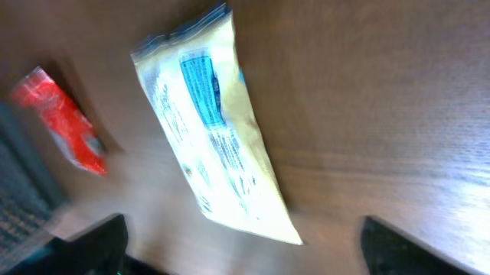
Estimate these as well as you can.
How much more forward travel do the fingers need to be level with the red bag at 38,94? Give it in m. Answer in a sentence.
The approach depth from the fingertips to the red bag at 38,94 is about 0.275 m.
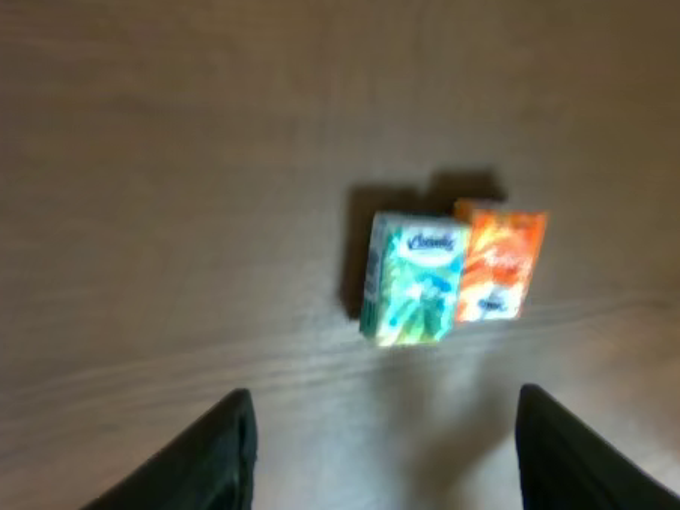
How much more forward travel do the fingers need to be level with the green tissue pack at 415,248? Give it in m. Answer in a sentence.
The approach depth from the fingertips to the green tissue pack at 415,248 is about 0.163 m.
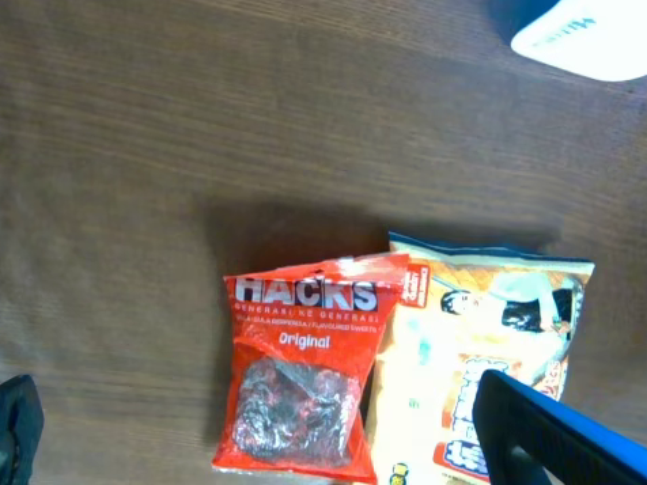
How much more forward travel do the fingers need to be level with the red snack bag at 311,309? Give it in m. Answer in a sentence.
The approach depth from the fingertips to the red snack bag at 311,309 is about 0.155 m.
